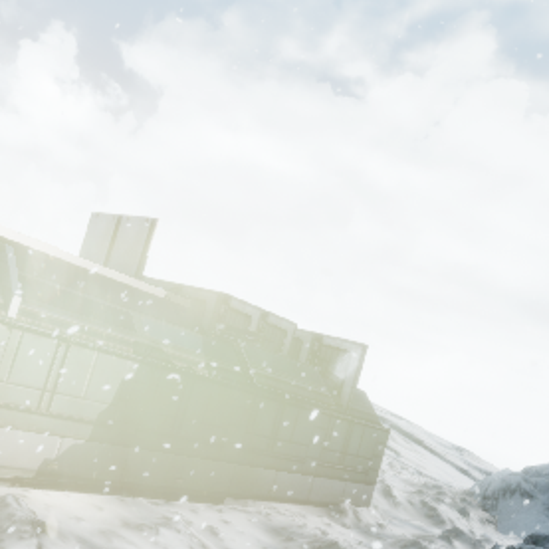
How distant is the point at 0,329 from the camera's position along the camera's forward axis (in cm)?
1024

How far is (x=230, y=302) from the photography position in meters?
17.8

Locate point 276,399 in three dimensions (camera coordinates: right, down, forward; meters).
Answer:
(-0.08, 3.24, 16.70)

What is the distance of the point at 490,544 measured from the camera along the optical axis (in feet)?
81.6

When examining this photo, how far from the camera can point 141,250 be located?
65.9ft

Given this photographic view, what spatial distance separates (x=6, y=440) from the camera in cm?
1060

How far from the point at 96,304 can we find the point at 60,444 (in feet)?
24.8

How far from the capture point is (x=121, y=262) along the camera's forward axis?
20515mm

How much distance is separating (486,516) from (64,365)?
86.4 feet

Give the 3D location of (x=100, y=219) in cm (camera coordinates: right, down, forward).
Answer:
(-628, -195, 2193)

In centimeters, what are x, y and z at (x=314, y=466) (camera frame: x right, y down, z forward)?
(95, 542, 1847)

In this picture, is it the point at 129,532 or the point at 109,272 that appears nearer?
the point at 129,532

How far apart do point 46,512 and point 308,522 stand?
9.15m

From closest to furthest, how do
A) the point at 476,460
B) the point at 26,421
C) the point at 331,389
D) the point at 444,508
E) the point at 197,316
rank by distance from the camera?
the point at 26,421 < the point at 197,316 < the point at 331,389 < the point at 444,508 < the point at 476,460

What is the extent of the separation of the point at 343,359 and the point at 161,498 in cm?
846

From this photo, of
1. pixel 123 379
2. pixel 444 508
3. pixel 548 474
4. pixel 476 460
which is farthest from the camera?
pixel 476 460

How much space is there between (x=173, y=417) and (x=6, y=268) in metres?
5.07

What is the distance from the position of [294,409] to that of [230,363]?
2.37m

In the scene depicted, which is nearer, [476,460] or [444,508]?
[444,508]

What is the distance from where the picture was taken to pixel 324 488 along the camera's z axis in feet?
62.4

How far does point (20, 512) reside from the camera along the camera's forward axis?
853 centimetres

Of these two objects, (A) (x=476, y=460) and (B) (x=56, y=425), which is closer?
(B) (x=56, y=425)

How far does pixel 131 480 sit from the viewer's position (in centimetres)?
1311
